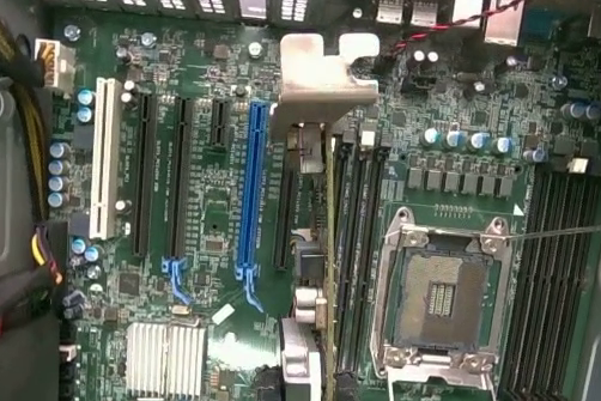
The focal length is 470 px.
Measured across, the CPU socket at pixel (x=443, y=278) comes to 3 in.
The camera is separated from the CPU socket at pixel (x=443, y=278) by 11 in.
